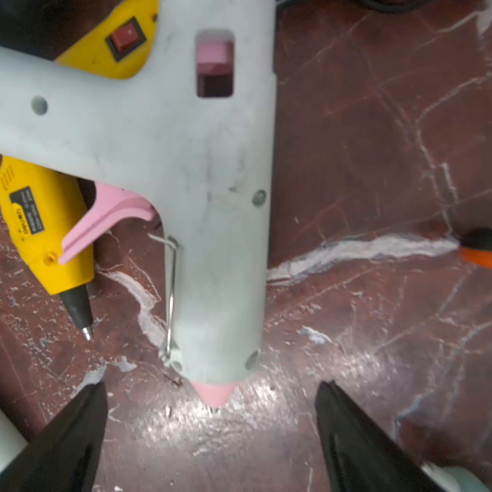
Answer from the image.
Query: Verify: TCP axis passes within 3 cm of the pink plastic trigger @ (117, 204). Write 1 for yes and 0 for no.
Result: 0
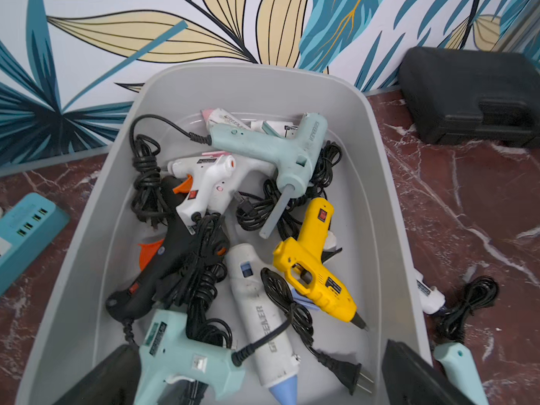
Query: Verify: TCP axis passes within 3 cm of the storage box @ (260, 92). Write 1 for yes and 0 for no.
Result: 0
